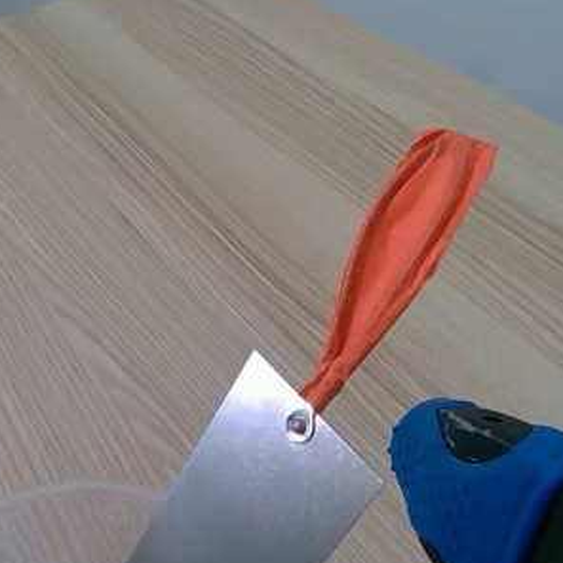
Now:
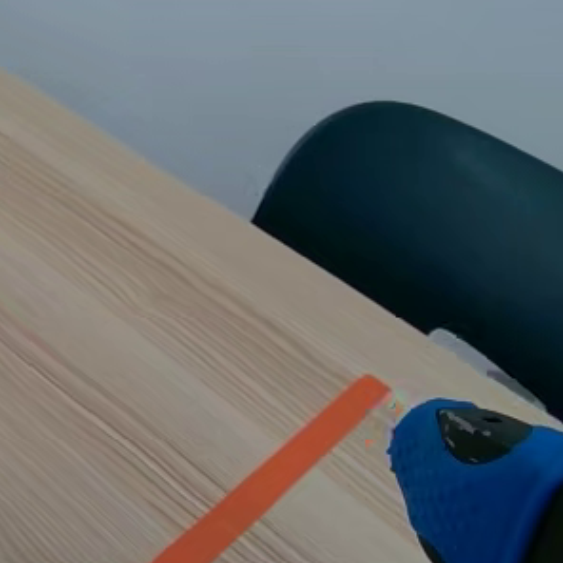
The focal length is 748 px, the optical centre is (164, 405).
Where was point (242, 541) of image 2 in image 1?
out of view
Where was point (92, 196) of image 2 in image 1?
[512, 194]
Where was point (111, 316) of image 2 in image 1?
[547, 365]
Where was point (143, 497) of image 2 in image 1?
out of view
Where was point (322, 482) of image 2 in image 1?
out of view
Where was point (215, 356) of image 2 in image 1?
out of view
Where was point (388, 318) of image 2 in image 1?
out of view
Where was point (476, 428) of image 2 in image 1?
on the gripper
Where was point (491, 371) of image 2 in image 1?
out of view
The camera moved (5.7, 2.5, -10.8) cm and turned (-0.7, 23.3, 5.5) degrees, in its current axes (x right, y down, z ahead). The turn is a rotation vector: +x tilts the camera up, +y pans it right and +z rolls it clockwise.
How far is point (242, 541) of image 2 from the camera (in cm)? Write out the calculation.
Same point in image 1: out of view, so can't triangulate
Depth by eye ≈ 37.3 cm
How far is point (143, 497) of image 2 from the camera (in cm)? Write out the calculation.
Same point in image 1: out of view, so can't triangulate
Depth by eye ≈ 38.2 cm
